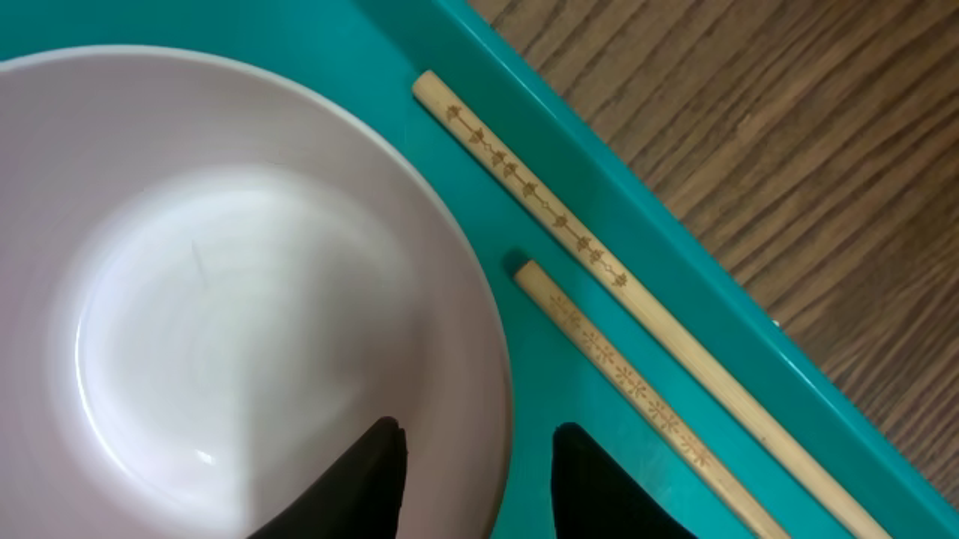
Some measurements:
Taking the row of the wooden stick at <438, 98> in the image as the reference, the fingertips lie below it.
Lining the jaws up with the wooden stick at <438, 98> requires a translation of 1.0 centimeters left and 5.8 centimeters up.
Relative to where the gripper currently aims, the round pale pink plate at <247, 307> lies 5.7 centimeters left and 1.1 centimeters up.
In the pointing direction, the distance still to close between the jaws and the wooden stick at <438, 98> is 5.7 centimeters.
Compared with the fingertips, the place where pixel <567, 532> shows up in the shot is lower.
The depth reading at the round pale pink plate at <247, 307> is 12.0 centimeters.
